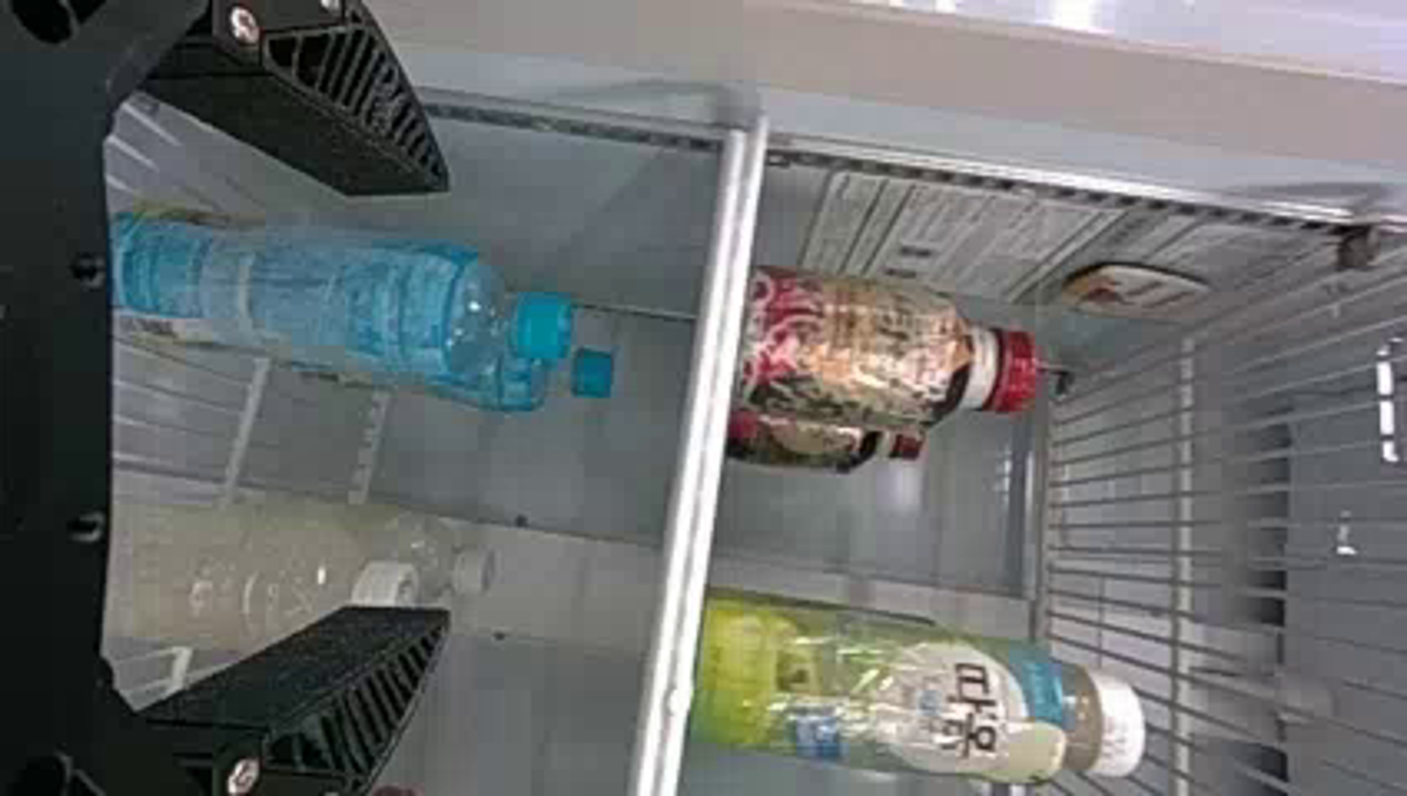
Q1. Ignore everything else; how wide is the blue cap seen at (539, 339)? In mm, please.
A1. 26

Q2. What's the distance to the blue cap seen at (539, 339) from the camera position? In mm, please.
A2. 323

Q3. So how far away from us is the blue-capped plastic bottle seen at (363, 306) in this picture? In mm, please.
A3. 307

